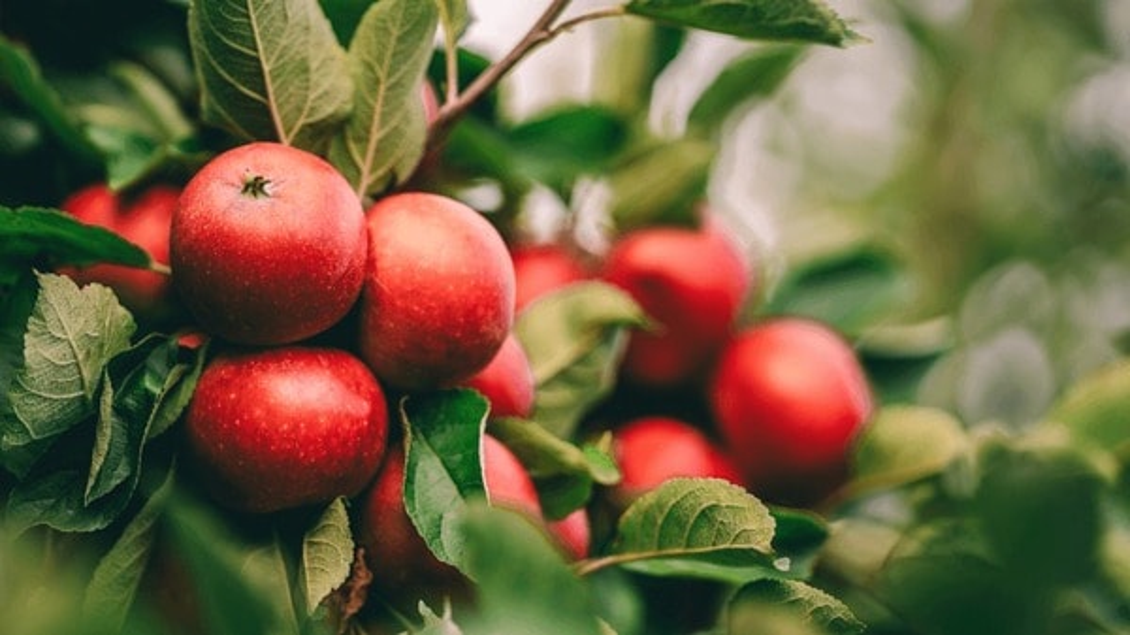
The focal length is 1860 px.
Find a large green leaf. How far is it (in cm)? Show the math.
Pixel: (697, 532)
Endpoints: (616, 530), (773, 534)
Size in the image = √((773 - 616)² + (534 - 530)²) = 157 px
True size ≈ 5.6 cm
Distance from the camera = focal length × true size / size in the image = 1860 × 5.6 / 157 = 66.3 cm
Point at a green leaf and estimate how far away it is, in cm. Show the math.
Pixel: (443, 464)
Endpoints: (439, 558), (445, 390)
Size in the image = √((445 - 439)² + (558 - 390)²) = 168 px
True size ≈ 5.8 cm
Distance from the camera = focal length × true size / size in the image = 1860 × 5.8 / 168 = 64.2 cm
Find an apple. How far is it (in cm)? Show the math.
Pixel: (285, 426)
Endpoints: (185, 436), (387, 417)
Size in the image = √((387 - 185)² + (436 - 417)²) = 203 px
True size ≈ 6.8 cm
Distance from the camera = focal length × true size / size in the image = 1860 × 6.8 / 203 = 62.3 cm
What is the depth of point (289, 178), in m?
0.631
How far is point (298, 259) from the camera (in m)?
0.624
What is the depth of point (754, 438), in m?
0.875
